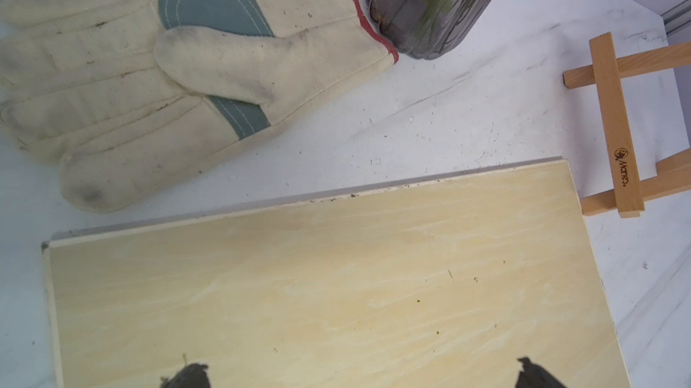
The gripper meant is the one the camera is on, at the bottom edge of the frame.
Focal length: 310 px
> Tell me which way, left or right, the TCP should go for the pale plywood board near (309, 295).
left
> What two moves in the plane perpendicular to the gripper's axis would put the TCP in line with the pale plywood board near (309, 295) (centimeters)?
left by 4.2 and down by 6.3
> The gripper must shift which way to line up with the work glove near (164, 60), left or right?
left
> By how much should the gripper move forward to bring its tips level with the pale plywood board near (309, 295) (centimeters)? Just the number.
10.6
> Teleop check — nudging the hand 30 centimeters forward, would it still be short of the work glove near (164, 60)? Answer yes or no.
no
